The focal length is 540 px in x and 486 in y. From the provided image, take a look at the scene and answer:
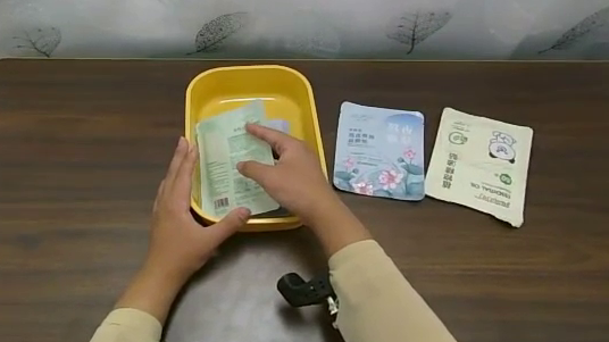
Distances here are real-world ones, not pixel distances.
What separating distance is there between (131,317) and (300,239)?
0.724ft

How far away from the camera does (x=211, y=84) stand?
0.680 meters

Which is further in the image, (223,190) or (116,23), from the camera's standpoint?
(116,23)

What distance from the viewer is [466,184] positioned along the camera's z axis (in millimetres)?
713

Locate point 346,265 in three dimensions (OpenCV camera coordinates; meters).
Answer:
(0.037, 0.094, 0.524)

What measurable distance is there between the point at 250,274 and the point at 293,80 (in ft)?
0.876

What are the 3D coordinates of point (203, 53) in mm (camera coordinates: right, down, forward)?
(-164, -214, 855)

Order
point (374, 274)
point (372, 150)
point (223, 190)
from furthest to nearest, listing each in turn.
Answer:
point (372, 150) > point (223, 190) > point (374, 274)

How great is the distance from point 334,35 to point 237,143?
0.283m

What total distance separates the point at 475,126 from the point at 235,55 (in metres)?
0.384

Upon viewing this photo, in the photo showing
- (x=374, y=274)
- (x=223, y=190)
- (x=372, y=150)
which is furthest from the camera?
(x=372, y=150)

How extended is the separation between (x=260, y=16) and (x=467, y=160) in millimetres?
361

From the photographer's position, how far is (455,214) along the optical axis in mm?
701

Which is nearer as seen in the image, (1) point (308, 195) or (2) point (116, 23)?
(1) point (308, 195)

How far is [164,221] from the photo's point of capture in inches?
23.23

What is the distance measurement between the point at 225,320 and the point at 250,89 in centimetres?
30.5

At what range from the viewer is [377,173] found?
2.346ft

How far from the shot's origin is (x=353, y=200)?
27.72 inches

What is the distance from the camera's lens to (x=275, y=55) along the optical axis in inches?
34.13

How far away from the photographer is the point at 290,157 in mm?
578

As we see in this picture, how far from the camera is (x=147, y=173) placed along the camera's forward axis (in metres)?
0.700

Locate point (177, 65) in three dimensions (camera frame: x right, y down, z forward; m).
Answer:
(-0.209, -0.191, 0.854)

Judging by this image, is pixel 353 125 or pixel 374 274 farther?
pixel 353 125
